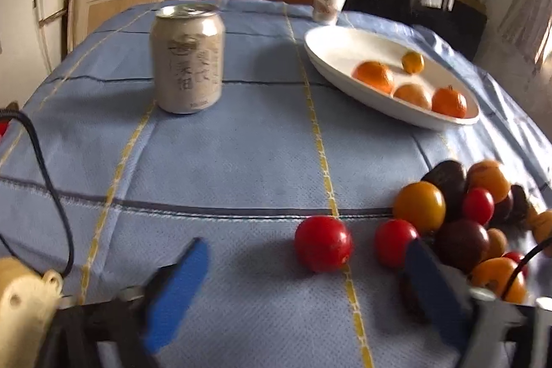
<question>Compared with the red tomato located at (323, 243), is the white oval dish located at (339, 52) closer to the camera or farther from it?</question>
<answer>Farther</answer>
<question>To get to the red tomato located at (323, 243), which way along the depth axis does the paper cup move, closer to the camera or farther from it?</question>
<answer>Closer</answer>
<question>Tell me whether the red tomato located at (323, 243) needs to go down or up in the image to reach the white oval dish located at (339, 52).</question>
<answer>Up</answer>
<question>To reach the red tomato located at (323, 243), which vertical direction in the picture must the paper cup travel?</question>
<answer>Down</answer>
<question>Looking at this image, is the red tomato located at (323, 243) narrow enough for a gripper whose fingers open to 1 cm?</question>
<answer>No</answer>
